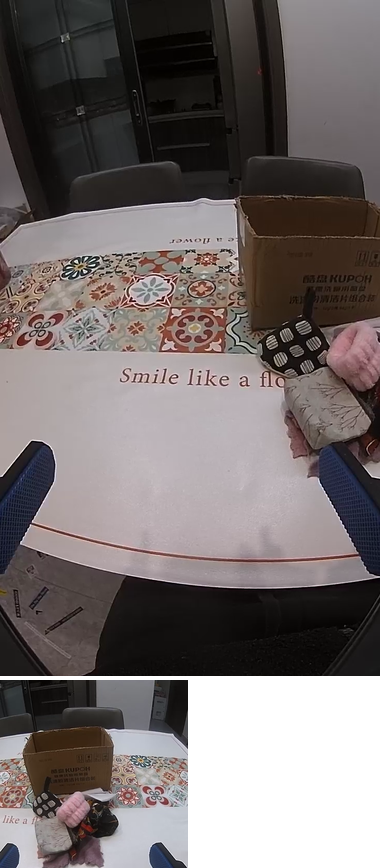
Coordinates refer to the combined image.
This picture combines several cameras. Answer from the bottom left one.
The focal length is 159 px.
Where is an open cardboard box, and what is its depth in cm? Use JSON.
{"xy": [69, 761], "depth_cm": 39.6}
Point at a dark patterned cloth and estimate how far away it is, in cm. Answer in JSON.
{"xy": [102, 821], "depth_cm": 35.8}
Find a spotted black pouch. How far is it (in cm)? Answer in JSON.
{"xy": [46, 805], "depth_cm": 39.4}
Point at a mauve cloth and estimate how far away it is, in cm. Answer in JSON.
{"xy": [82, 859], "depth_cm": 33.4}
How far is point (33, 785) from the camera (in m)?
0.444
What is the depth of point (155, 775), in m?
0.541
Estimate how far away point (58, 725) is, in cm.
280.1
